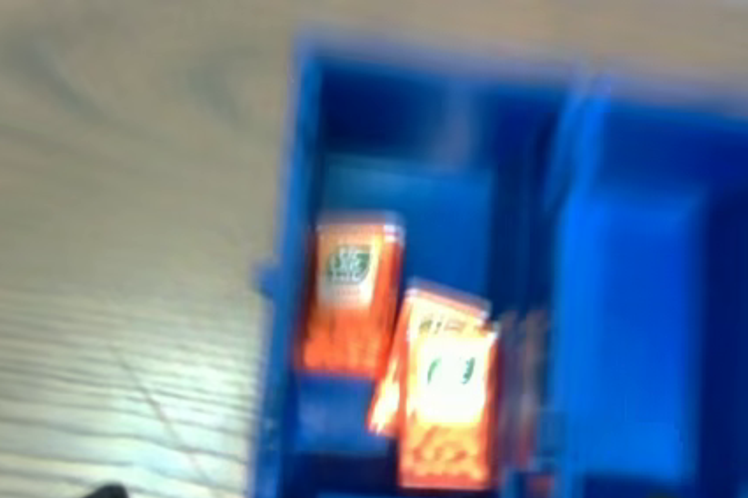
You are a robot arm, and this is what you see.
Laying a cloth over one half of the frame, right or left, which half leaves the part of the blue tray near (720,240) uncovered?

left

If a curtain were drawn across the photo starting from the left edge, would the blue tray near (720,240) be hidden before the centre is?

no

